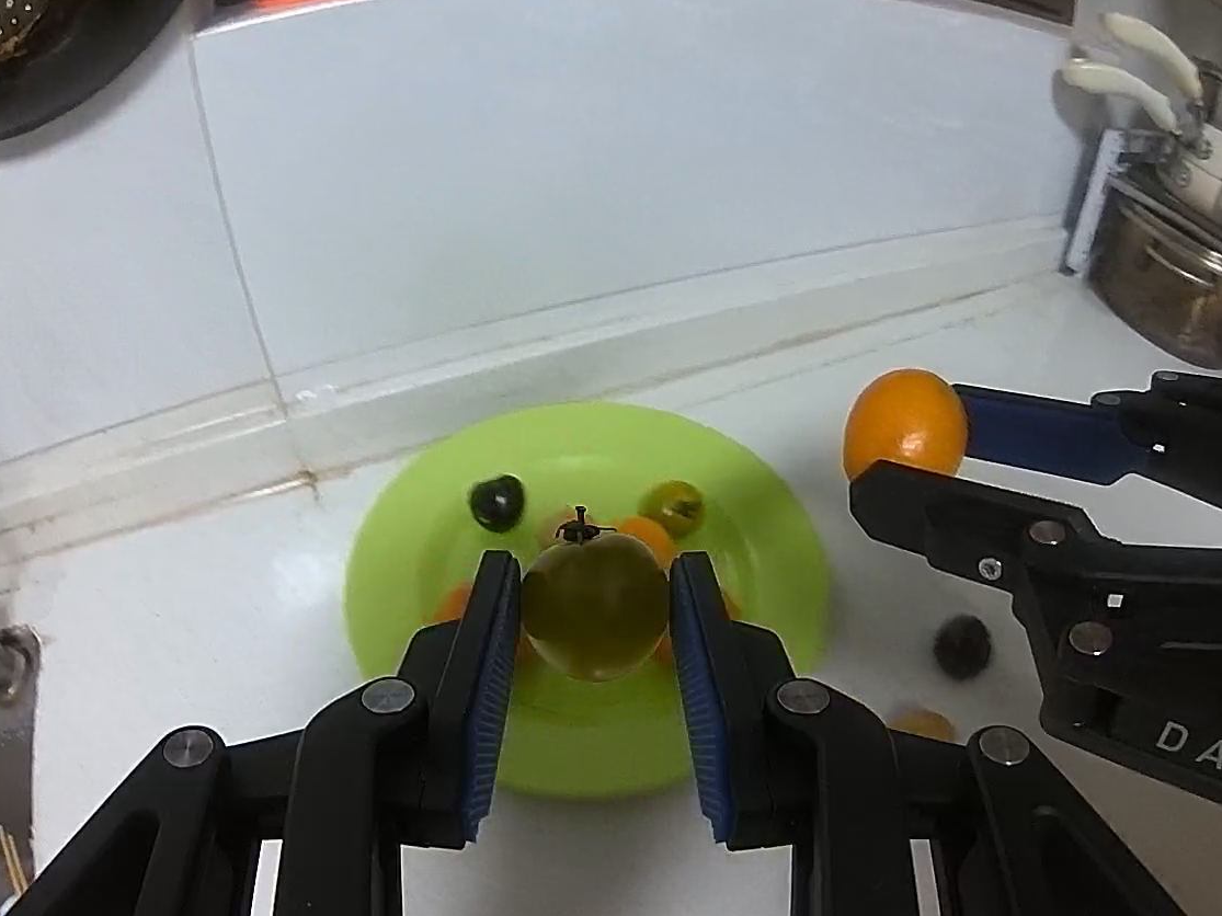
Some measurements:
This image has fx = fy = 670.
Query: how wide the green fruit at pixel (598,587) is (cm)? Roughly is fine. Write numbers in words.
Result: three centimetres
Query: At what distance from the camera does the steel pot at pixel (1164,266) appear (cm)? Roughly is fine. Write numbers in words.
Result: forty-three centimetres
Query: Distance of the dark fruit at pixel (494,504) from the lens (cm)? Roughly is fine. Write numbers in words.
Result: thirty-one centimetres
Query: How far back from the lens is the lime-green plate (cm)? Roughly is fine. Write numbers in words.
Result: twenty-three centimetres
